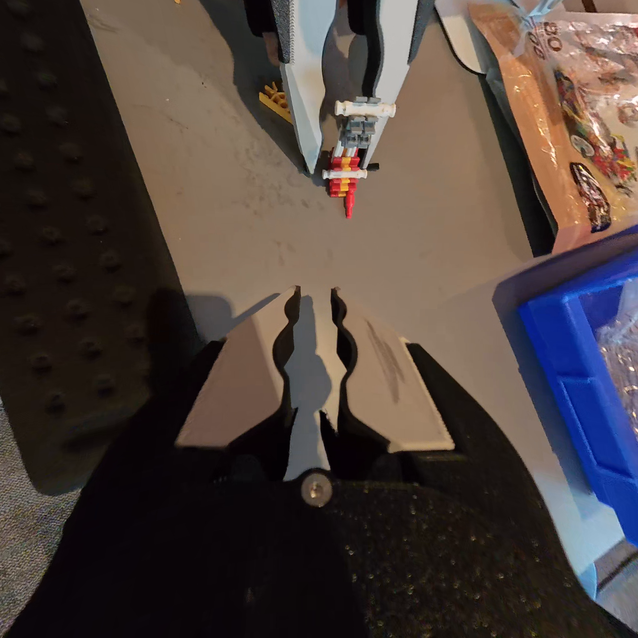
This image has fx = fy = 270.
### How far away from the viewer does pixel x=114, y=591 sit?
~40mm.

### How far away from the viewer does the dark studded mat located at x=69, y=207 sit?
~150mm.

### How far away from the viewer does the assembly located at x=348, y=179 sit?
~198mm.

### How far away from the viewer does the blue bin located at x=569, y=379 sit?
~198mm.

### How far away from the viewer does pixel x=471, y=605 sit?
~39mm.

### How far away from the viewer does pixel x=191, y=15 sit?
~199mm.

